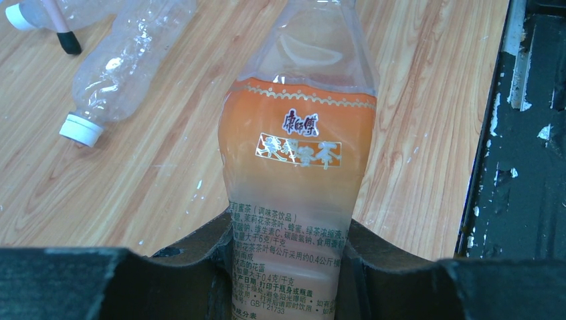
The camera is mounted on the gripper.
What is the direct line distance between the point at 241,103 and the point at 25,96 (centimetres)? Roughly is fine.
Looks like 42 centimetres.
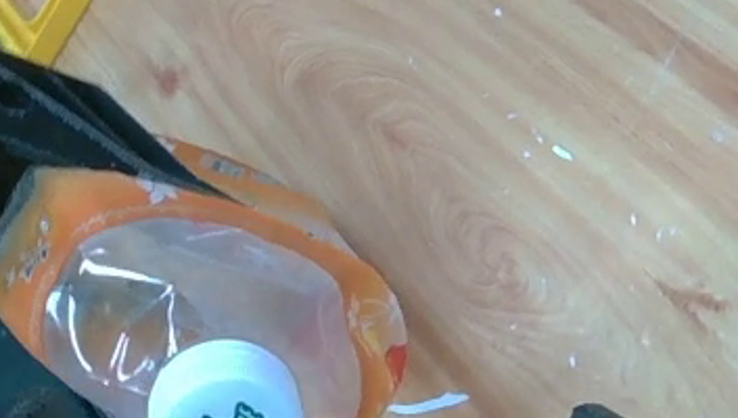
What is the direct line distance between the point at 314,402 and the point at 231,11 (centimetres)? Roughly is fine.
Looks like 28 centimetres.
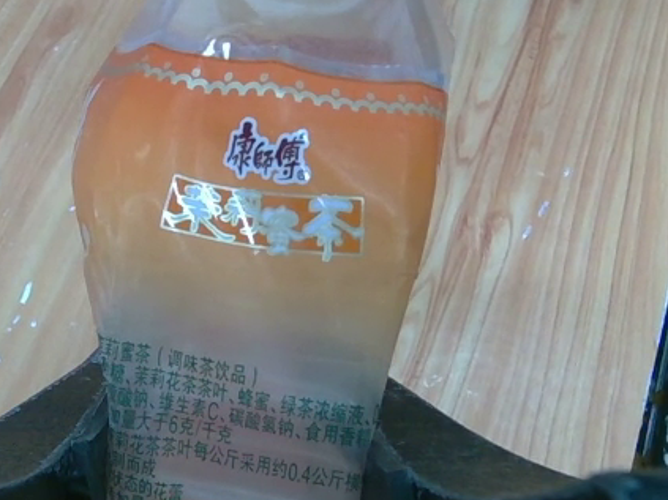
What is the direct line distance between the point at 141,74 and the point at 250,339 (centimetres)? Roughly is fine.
Looks like 3 centimetres.
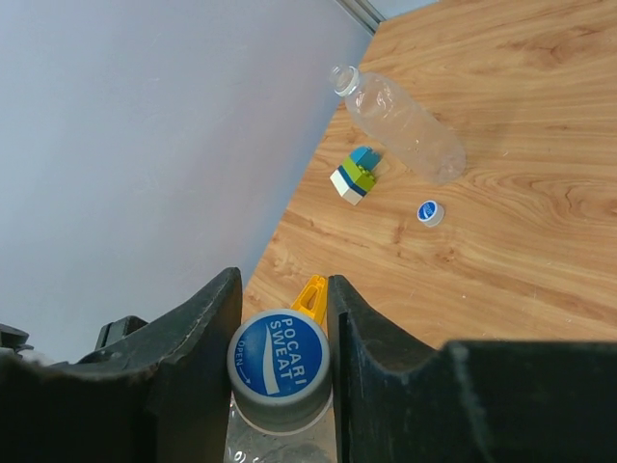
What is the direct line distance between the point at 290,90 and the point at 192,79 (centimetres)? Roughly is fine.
Looks like 20 centimetres.
